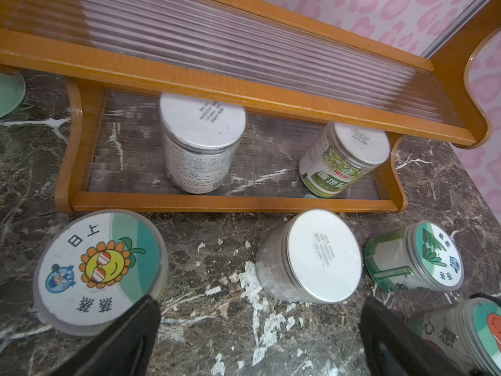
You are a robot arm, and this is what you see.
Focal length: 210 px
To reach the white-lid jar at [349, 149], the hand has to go right.
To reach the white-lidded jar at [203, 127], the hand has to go left.
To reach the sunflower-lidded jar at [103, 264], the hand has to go left.
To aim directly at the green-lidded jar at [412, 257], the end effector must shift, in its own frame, down.
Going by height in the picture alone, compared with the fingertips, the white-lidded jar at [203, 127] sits higher.
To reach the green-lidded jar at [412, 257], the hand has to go right.
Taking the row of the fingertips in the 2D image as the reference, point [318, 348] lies below it.
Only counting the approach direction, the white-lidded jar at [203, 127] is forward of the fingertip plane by 5 inches.
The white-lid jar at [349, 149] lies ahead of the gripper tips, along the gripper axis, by 7 inches.
